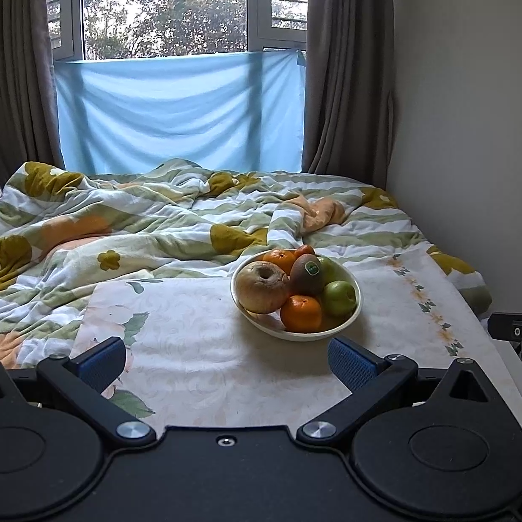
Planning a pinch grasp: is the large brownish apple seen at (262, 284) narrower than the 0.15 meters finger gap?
yes

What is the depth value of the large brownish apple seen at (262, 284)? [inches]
~15.5 inches

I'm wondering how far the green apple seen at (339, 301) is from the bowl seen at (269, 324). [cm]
~10.5 centimeters

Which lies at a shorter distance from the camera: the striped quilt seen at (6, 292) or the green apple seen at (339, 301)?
the green apple

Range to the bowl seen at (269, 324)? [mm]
~416 millimeters

